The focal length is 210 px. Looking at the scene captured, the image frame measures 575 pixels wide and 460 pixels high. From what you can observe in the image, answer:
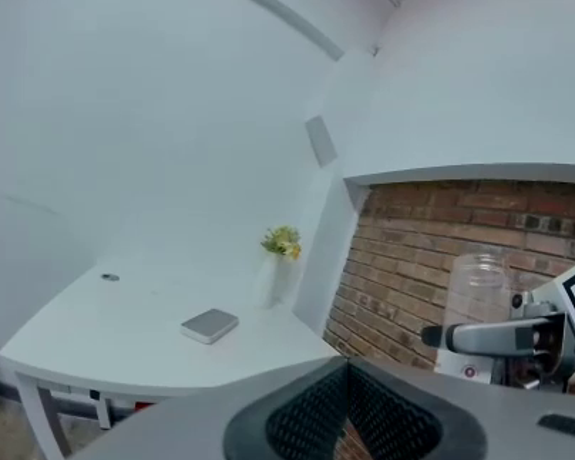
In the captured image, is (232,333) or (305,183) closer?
(232,333)

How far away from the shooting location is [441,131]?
0.57m

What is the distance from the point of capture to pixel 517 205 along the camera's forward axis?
408 mm

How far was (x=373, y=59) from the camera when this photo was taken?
3.331 feet

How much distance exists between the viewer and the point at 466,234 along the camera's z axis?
1.760 ft

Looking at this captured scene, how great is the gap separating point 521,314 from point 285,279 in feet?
2.93

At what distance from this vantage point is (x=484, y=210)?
1.641 ft

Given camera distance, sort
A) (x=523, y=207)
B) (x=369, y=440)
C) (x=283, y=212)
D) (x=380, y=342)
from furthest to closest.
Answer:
1. (x=283, y=212)
2. (x=380, y=342)
3. (x=523, y=207)
4. (x=369, y=440)

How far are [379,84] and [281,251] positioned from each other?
1.00 m

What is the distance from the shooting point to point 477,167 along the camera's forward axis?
45.4 cm

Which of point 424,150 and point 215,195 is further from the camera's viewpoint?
point 215,195

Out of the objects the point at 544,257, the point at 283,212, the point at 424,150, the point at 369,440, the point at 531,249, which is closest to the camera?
the point at 369,440

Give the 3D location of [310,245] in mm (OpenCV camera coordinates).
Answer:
(102, 69, 950)

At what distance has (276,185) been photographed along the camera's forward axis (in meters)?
1.01

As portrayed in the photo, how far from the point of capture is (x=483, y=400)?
3.9 cm

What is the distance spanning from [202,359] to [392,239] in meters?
0.77

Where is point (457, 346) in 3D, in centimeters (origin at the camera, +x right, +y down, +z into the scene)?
(13.2, 9.3, 12.0)

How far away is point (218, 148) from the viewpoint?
895 mm

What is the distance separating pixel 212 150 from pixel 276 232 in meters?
0.43

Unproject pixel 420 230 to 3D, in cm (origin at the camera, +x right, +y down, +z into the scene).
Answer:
(49.0, -1.0, 69.8)

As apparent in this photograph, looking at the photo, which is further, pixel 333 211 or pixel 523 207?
pixel 333 211

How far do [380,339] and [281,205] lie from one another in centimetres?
73.1

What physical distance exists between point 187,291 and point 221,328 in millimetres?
312
